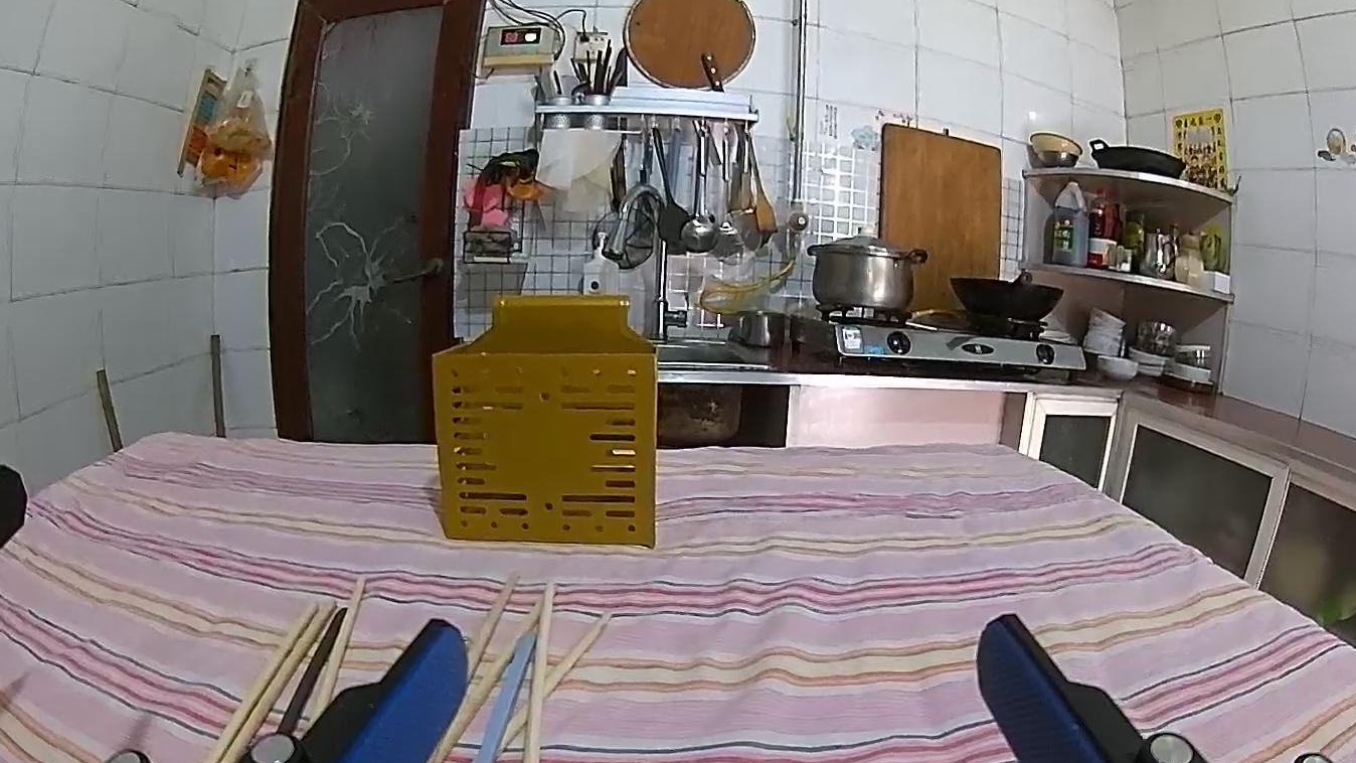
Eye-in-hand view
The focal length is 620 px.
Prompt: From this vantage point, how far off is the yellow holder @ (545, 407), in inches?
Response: 15.6 inches or so.

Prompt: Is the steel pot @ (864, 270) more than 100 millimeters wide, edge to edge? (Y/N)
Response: Y.

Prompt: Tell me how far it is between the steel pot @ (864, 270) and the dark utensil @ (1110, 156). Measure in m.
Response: It comes to 1.032 meters.

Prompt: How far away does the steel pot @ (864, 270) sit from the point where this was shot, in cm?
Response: 136.1 centimeters.

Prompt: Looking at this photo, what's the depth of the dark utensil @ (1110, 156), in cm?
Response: That's 151.4 centimeters.

